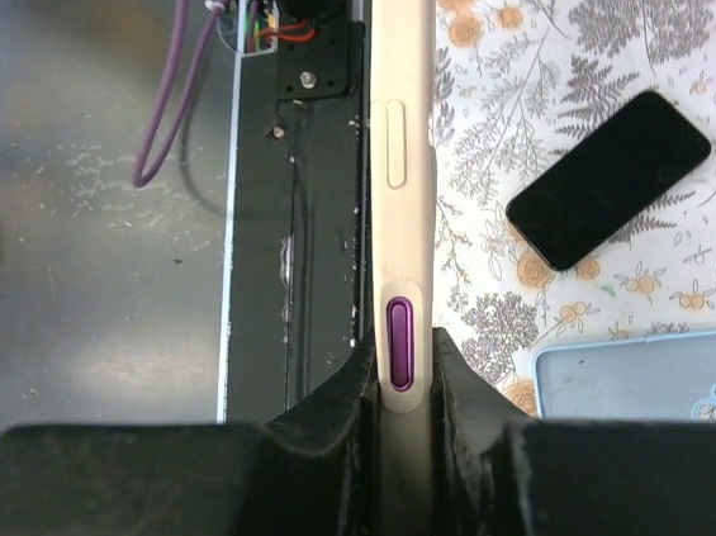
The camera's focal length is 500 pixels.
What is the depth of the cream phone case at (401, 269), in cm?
10.2
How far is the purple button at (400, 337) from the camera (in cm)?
9.9
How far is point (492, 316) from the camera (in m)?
0.39
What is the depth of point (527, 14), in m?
0.41
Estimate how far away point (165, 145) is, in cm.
48.4
